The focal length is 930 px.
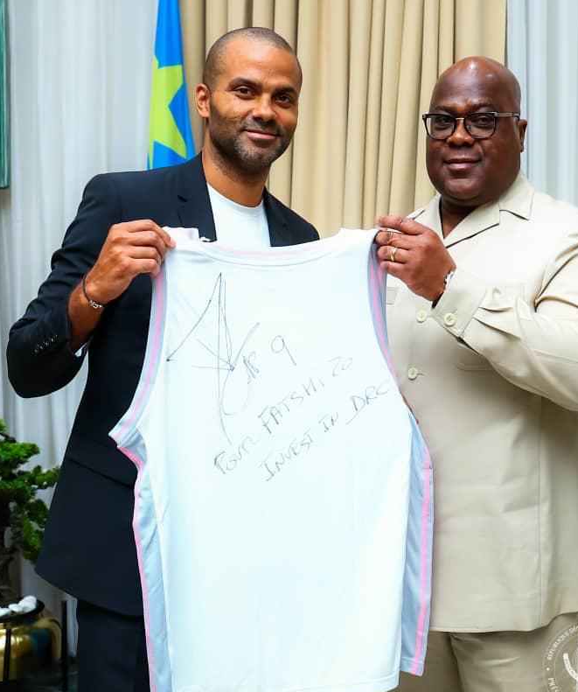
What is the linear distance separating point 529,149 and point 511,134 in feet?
4.23

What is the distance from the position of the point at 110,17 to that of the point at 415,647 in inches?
106

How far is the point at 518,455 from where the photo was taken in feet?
5.19

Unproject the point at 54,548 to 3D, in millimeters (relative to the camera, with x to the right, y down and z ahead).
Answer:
(-402, 346, 1619)

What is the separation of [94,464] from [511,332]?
2.41 feet

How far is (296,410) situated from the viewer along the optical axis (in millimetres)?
1534

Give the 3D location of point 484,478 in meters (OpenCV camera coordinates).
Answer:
(0.33, 0.23, 1.58)

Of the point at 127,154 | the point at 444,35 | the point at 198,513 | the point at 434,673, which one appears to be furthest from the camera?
the point at 127,154

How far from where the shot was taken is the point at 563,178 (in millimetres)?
2906

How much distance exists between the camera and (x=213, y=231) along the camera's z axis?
1657 mm

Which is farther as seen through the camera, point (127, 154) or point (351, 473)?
point (127, 154)

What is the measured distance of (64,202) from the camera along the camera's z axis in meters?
3.49

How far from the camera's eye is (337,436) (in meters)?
1.55

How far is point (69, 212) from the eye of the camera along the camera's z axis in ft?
11.5

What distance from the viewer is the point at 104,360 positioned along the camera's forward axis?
162 cm

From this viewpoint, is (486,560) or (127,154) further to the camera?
(127,154)

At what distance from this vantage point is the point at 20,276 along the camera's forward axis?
3.56 m

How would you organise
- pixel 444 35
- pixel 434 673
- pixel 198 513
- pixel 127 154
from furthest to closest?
pixel 127 154 → pixel 444 35 → pixel 434 673 → pixel 198 513

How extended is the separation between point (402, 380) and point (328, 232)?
4.84 ft

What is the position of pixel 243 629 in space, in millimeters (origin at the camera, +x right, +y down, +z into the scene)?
(-72, 453, 1501)

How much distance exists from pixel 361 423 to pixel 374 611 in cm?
31

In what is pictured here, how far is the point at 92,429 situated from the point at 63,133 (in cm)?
214
